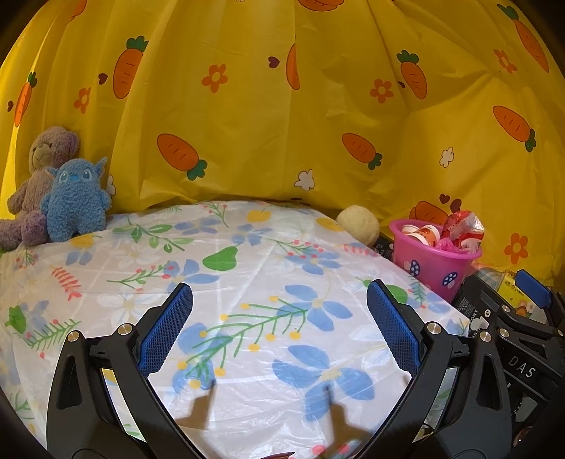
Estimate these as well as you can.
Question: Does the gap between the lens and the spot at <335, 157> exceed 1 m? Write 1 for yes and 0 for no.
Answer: 0

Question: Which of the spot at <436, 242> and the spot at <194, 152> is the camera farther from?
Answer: spot at <194, 152>

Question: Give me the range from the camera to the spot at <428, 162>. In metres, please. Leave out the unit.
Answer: 0.563

